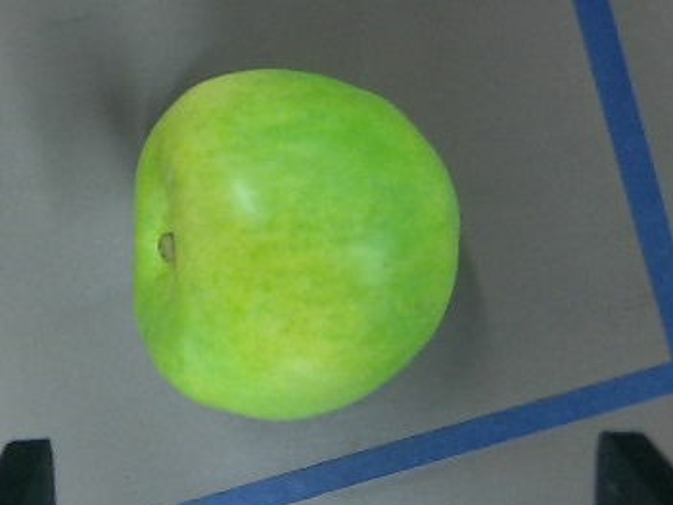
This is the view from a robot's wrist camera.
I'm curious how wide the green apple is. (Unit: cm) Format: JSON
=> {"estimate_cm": 7.5}
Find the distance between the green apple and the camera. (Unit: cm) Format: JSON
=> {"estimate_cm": 18.2}
